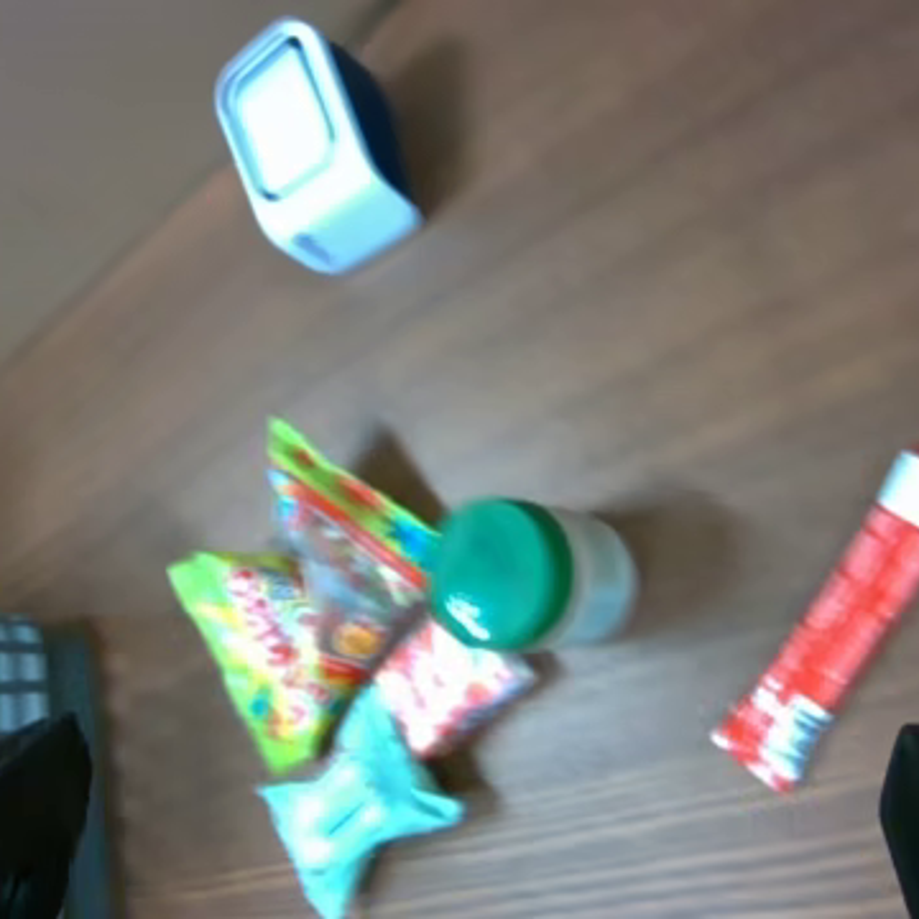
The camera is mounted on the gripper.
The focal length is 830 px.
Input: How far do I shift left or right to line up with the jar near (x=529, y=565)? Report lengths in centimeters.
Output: 1.7 right
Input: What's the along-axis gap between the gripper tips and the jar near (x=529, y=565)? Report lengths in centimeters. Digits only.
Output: 21.9
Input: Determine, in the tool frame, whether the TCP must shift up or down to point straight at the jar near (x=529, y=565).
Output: down
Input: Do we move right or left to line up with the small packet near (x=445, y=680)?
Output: left
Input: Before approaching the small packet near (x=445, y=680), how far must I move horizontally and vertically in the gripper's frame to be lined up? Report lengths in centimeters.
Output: 2.2 left; 20.8 down
